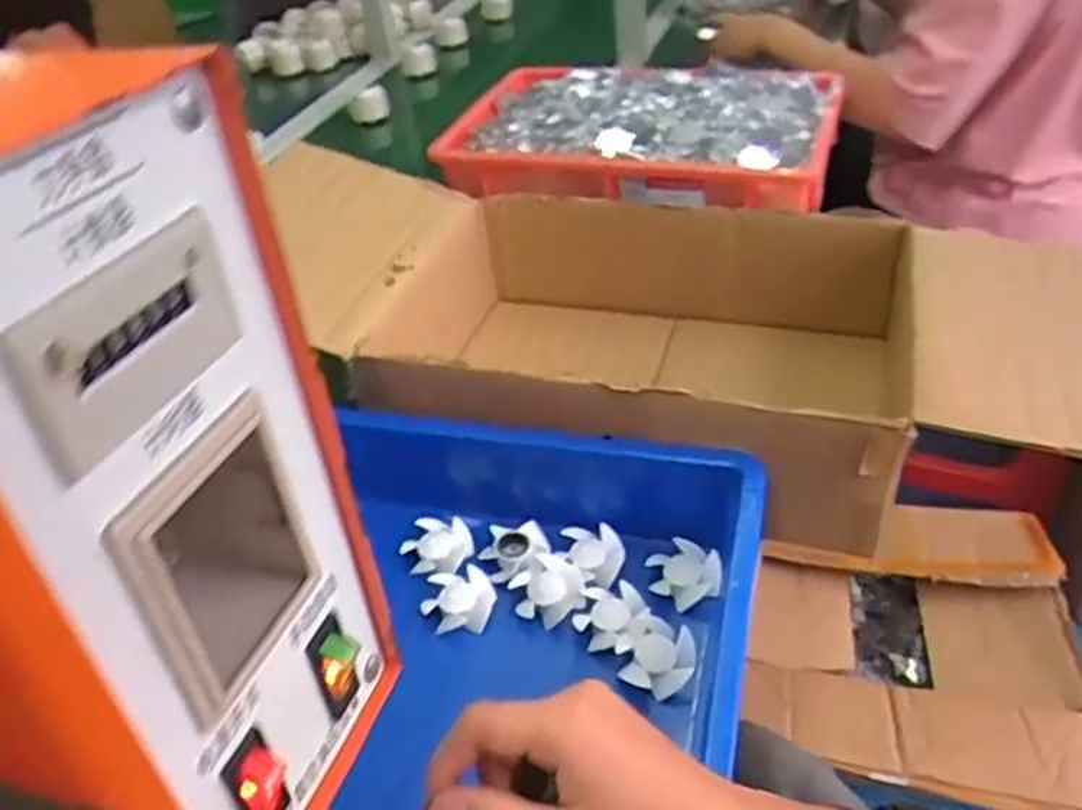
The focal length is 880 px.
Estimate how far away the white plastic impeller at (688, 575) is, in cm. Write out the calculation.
Opposite edges: (644, 565), (722, 565)
True size ≈ 5.0 cm
Size in pixels = 722 − 644 = 78 px
Distance from the camera = focal length × true size ÷ size in pixels = 880 × 5.0 ÷ 78 = 56.4 cm
